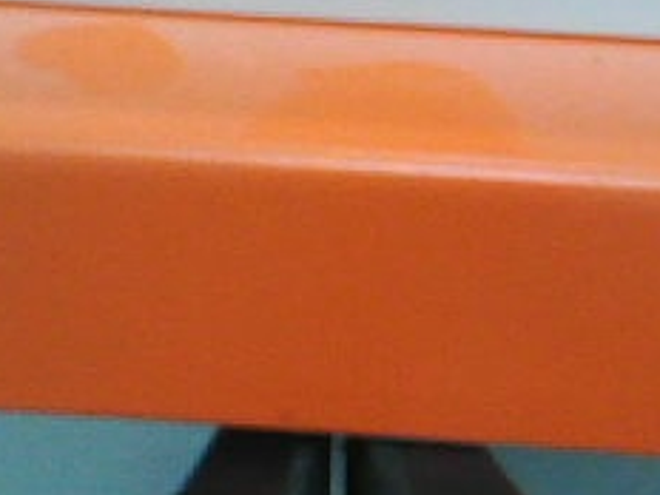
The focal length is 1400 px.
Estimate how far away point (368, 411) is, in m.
0.099
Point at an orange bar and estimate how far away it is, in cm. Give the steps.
Pixel: (325, 283)
Edge pixels: (312, 428), (335, 30)
Span in pixels = √((335 − 312)² + (428 − 30)²) = 399 px
Actual span ≈ 3.0 cm
Depth = focal length × actual span ÷ span in pixels = 1400 × 3.0 ÷ 399 = 10.5 cm
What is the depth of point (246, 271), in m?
0.096
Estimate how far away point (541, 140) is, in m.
0.097
